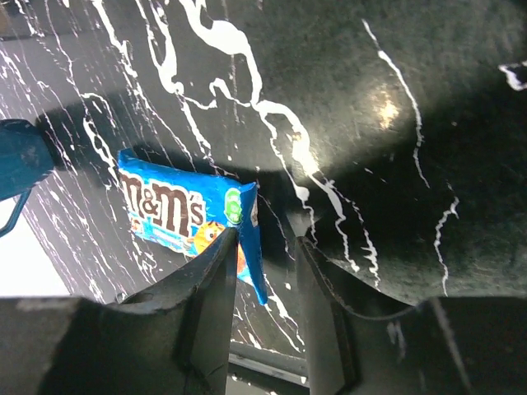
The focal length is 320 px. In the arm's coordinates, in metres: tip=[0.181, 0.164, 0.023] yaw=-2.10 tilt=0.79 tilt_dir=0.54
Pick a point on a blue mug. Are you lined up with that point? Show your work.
Blue mug: at (26, 160)
Where the gripper would land if it went straight down: (280, 230)
Error right in the picture ≈ -0.295 m
Error up in the picture ≈ -0.030 m (measured parallel to the ground, though from here the point appears above the landing spot)
Picture right, in the arm's axes = (cos(yaw), sin(yaw)) = (cos(-2.10), sin(-2.10)) = (-0.505, -0.863)
Picture up, in the arm's axes = (-sin(yaw), cos(yaw)) = (0.863, -0.505)
Move = error right * picture right + error up * picture up = -0.295 * (-0.505, -0.863) + (-0.030) * (0.863, -0.505) = (0.123, 0.270) m
New position = tip + move = (0.181, 0.164) + (0.123, 0.270) = (0.304, 0.434) m
Distance to move = sqrt(0.123^2 + 0.270^2) = 0.297 m
Lined up (within 0.02 m)? 0.297 >= 0.02, so no
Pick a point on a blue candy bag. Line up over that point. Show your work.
Blue candy bag: at (179, 209)
Where the gripper would land if it went straight down: (280, 230)
Error right in the picture ≈ -0.059 m
Error up in the picture ≈ -0.003 m
Picture right, in the arm's axes = (cos(yaw), sin(yaw)) = (cos(-2.10), sin(-2.10)) = (-0.505, -0.863)
Picture up, in the arm's axes = (-sin(yaw), cos(yaw)) = (0.863, -0.505)
Move = error right * picture right + error up * picture up = -0.059 * (-0.505, -0.863) + (-0.003) * (0.863, -0.505) = (0.027, 0.052) m
New position = tip + move = (0.181, 0.164) + (0.027, 0.052) = (0.208, 0.216) m
Distance to move = sqrt(0.027^2 + 0.052^2) = 0.059 m
Already lined up (within 0.02 m)? 0.059 >= 0.02, so no
